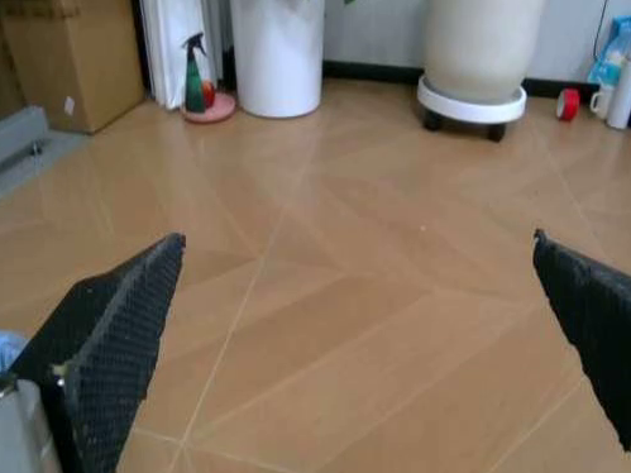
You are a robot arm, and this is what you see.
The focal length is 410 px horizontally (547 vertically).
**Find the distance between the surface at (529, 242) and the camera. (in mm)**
1048 millimeters

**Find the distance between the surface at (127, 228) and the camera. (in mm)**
1073 millimeters

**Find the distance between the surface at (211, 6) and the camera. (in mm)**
1779 millimeters

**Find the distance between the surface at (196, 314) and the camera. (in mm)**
851 millimeters

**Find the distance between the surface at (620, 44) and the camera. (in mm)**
1645 millimeters

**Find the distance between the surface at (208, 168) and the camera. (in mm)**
1321 millimeters

